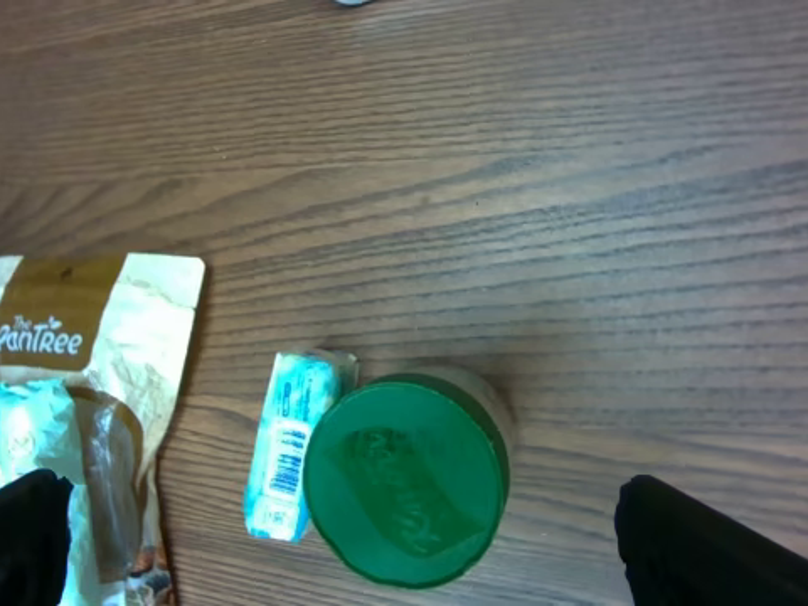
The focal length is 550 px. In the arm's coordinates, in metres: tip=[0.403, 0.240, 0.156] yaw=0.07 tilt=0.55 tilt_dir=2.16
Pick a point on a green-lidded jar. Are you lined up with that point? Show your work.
Green-lidded jar: at (403, 480)
Where the gripper would land: (431, 423)
Offset right in the picture: about -0.009 m
Offset up in the picture: about -0.019 m
Picture right, in the arm's axes = (cos(yaw), sin(yaw)) = (cos(0.07), sin(0.07)) = (0.998, 0.070)
Picture up, in the arm's axes = (-sin(yaw), cos(yaw)) = (-0.070, 0.998)
Move = offset right * picture right + offset up * picture up = -0.009 * (0.998, 0.070) + (-0.019) * (-0.070, 0.998) = (-0.008, -0.020) m
New position = tip + move = (0.403, 0.240) + (-0.008, -0.020) = (0.395, 0.220) m
Length of the move = sqrt((-0.008)^2 + (-0.020)^2) = 0.022 m
Lined up (within 0.02 m)? 0.022 >= 0.02, so no
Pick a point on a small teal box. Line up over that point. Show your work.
Small teal box: at (292, 441)
Where the gripper would land: (431, 423)
Offset right in the picture: about -0.063 m
Offset up in the picture: about -0.018 m
Picture right, in the arm's axes = (cos(yaw), sin(yaw)) = (cos(0.07), sin(0.07)) = (0.998, 0.070)
Picture up, in the arm's axes = (-sin(yaw), cos(yaw)) = (-0.070, 0.998)
Move = offset right * picture right + offset up * picture up = -0.063 * (0.998, 0.070) + (-0.018) * (-0.070, 0.998) = (-0.062, -0.022) m
New position = tip + move = (0.403, 0.240) + (-0.062, -0.022) = (0.341, 0.218) m
Length of the move = sqrt((-0.062)^2 + (-0.022)^2) = 0.066 m
Lined up before the move (within 0.02 m)? 0.066 >= 0.02, so no
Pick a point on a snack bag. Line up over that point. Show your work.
Snack bag: at (76, 364)
Where the gripper would land: (431, 423)
Offset right in the picture: about -0.181 m
Offset up in the picture: about 0.011 m
Picture right, in the arm's axes = (cos(yaw), sin(yaw)) = (cos(0.07), sin(0.07)) = (0.998, 0.070)
Picture up, in the arm's axes = (-sin(yaw), cos(yaw)) = (-0.070, 0.998)
Move = offset right * picture right + offset up * picture up = -0.181 * (0.998, 0.070) + 0.011 * (-0.070, 0.998) = (-0.181, -0.002) m
New position = tip + move = (0.403, 0.240) + (-0.181, -0.002) = (0.222, 0.238) m
Length of the move = sqrt((-0.181)^2 + (-0.002)^2) = 0.181 m
Lined up before the move (within 0.02 m)? 0.181 >= 0.02, so no
